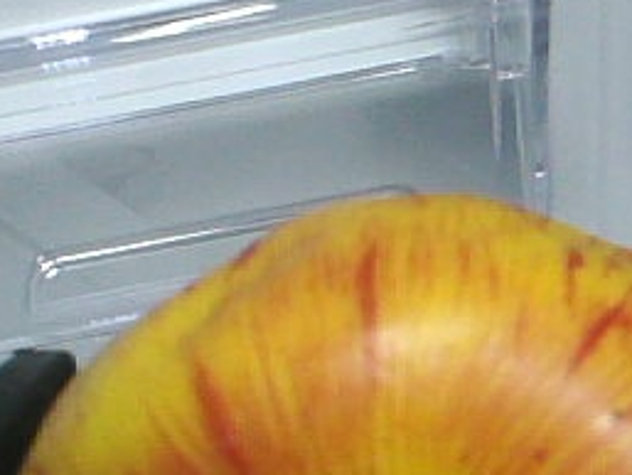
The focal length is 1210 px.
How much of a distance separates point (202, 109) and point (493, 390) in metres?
0.20

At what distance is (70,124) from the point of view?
282 mm

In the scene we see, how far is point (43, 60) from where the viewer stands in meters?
0.28

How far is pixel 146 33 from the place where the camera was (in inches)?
10.87

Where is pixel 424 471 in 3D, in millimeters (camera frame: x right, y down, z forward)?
(8, 16, 86)

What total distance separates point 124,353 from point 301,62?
187 mm

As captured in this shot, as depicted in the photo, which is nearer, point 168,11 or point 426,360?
point 426,360

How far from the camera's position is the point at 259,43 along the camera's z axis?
0.28 metres

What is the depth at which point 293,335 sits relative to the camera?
9.4 centimetres

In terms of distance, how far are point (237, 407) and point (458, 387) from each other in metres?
0.03

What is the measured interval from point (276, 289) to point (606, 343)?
0.03 m

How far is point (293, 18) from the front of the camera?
0.28 meters

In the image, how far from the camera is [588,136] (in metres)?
0.33

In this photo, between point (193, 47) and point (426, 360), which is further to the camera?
point (193, 47)

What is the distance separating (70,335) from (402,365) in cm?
17.9

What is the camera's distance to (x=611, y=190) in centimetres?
35.8

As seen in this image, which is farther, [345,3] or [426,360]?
[345,3]

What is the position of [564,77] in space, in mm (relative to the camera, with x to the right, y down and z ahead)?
(60, -39, 293)

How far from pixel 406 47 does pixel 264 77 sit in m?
0.03

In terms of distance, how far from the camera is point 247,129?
28.0cm

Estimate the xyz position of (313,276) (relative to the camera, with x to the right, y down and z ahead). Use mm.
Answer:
(0, 3, 94)
